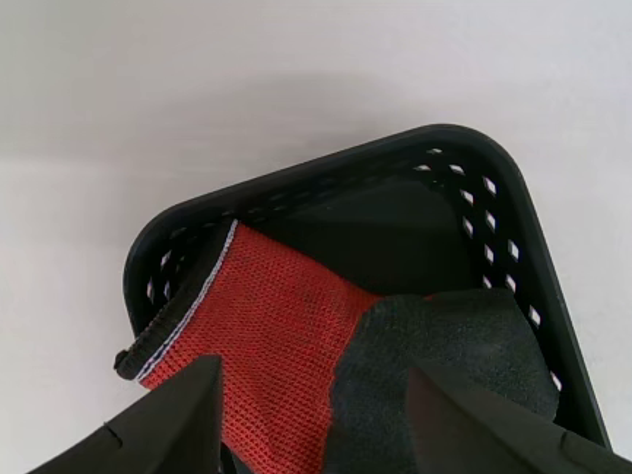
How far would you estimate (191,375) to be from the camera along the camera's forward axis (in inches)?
3.56

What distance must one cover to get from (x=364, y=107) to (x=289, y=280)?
0.304ft

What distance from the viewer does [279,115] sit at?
245 mm

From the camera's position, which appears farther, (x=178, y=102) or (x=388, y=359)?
(x=178, y=102)

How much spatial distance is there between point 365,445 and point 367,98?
0.475 feet

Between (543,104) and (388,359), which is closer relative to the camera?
(388,359)

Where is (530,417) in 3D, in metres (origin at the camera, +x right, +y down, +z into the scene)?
(0.029, 0.025, 0.079)

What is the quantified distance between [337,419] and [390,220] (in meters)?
0.094

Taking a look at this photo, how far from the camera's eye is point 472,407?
81mm

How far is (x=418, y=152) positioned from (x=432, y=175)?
30mm

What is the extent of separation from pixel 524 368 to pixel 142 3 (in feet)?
0.691

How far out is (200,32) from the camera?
0.246 meters

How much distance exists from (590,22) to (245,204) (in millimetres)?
169

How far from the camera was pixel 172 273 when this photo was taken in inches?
8.13

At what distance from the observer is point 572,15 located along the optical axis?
0.828ft

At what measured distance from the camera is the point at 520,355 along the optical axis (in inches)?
7.14

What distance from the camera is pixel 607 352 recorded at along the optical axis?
0.243 metres

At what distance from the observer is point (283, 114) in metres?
0.245

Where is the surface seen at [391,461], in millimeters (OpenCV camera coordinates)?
(22, 66, 164)

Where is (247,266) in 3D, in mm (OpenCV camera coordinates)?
(-23, 10, 191)

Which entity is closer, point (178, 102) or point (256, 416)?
point (256, 416)
